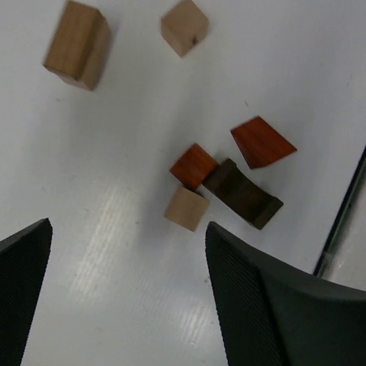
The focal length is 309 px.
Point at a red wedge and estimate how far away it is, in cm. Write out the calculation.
Pixel: (261, 144)
Opposite edges: (241, 152), (277, 132)
Apparent span = sqrt((277 - 241)^2 + (152 - 132)^2) = 41 px
Real span: about 3.4 cm
Distance = focal length * real span / apparent span = 309 * 3.4 / 41 = 25.6 cm
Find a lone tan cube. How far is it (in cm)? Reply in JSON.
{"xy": [184, 27], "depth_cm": 25.7}
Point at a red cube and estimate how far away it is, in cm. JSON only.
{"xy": [193, 166], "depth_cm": 26.9}
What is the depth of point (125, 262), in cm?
29.4
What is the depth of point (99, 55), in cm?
28.2
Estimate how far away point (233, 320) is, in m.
0.102
